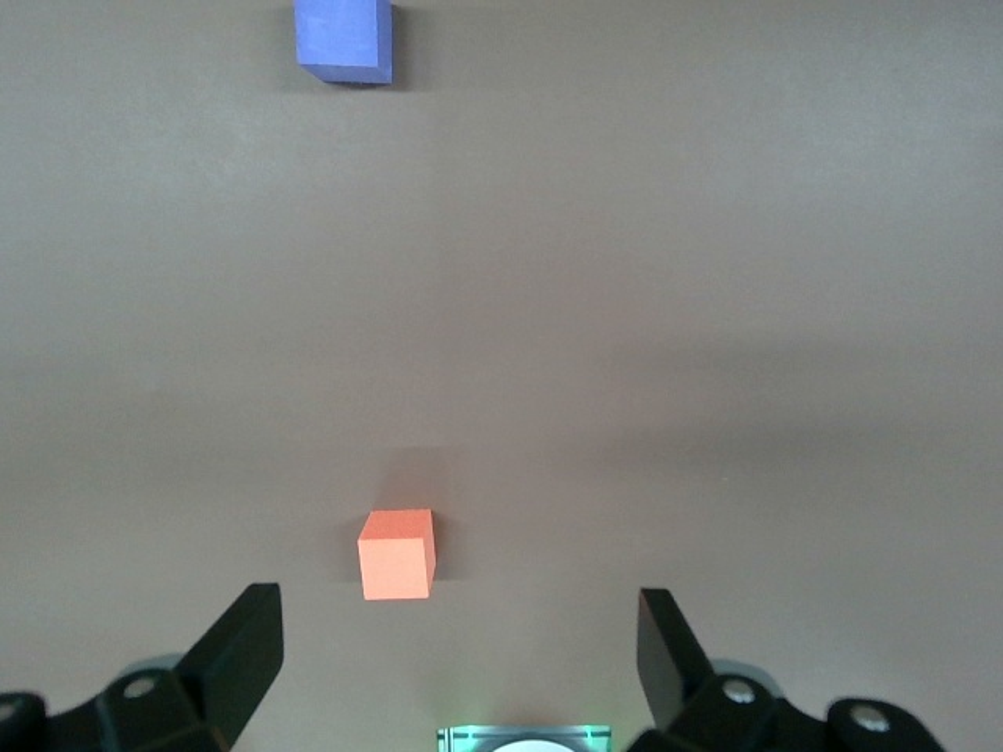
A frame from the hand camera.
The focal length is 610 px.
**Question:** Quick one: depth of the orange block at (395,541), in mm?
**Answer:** 553 millimetres from the camera.

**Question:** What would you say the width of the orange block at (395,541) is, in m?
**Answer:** roughly 0.070 metres

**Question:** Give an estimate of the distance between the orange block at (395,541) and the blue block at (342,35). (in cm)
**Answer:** Estimated: 41.6 centimetres.

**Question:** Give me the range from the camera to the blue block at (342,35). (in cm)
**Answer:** It's about 44.1 centimetres away.

